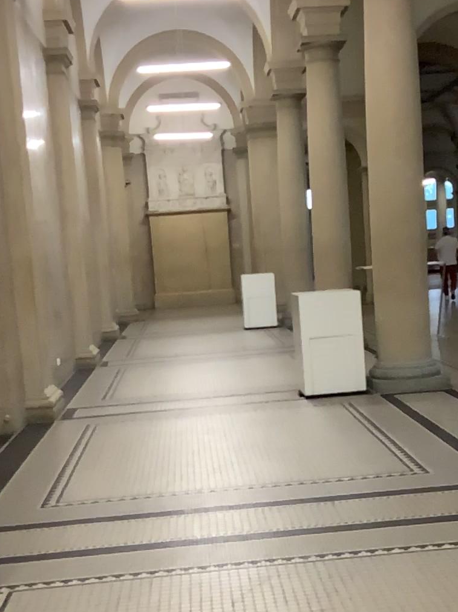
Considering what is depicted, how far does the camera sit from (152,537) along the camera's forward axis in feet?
15.6

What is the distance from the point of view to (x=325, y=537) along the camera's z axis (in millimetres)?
4653

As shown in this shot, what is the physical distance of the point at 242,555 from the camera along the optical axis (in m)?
4.51

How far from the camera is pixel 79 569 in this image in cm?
448

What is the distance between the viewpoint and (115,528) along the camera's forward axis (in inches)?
191
